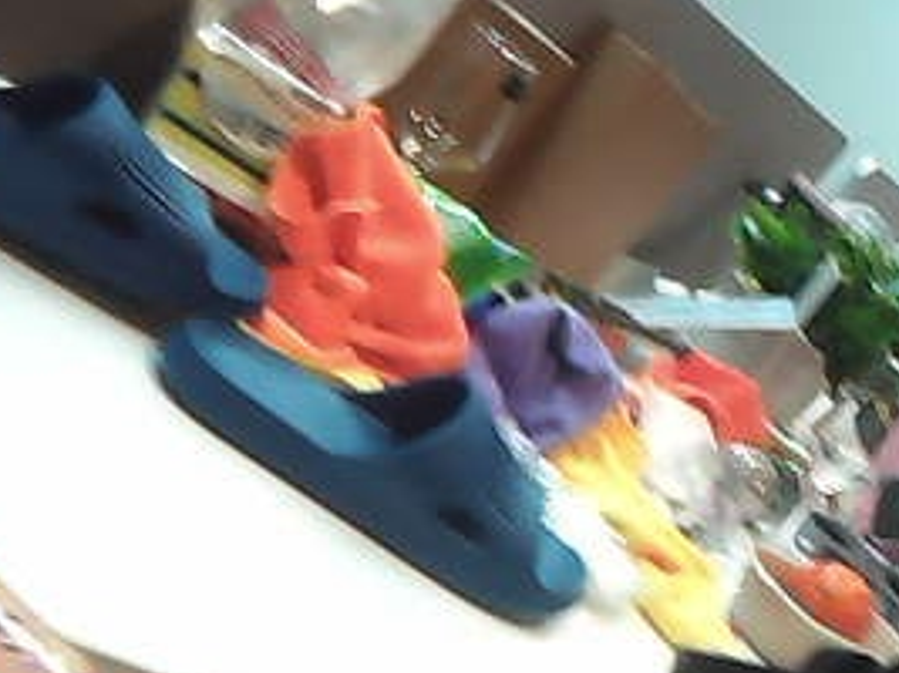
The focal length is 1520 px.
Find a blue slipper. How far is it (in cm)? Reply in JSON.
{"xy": [409, 462], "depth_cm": 81.6}
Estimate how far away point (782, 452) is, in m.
1.48
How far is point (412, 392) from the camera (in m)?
0.89
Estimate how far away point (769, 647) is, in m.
1.12
